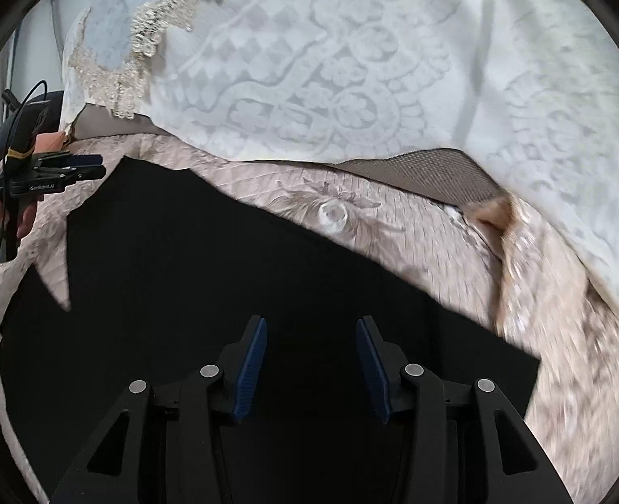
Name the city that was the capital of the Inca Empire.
Cusco
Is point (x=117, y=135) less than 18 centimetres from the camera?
No.
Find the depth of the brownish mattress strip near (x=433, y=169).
Estimated at 19.5 centimetres.
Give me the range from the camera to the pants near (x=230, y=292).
Roughly 15.9 centimetres from the viewpoint.
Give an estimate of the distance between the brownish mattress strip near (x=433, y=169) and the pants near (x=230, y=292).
I'd say 19.5 centimetres.
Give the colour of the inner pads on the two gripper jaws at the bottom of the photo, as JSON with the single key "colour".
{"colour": "blue"}
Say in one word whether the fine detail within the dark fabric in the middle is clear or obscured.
Obscured
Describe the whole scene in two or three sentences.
A large piece of dark fabric, possibly a garment, lies spread over a shiny, pale pinkish patterned cover. White lacy fabric hangs across the top, with a brownish strip showing beneath it. Two gripper jaws reach in from the bottom, and a hand holds another dark device at the left edge.
